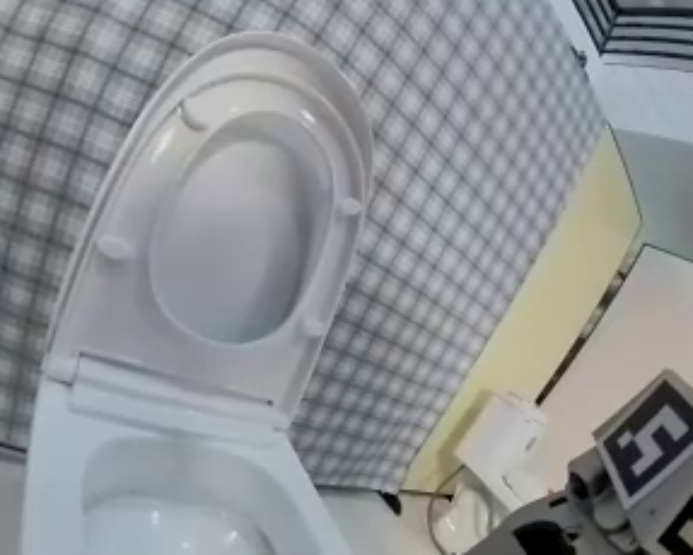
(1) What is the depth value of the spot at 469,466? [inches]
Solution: I'd say 48.9 inches.
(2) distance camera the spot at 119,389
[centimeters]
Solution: Maybe 38.3 centimeters.
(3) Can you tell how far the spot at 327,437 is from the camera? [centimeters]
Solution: I'd say 104.5 centimeters.
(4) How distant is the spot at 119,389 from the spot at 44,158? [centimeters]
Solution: approx 46.9 centimeters
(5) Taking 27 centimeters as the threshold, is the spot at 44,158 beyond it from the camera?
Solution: Yes
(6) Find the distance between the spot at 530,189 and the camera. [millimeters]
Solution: 1209 millimeters, roughly.
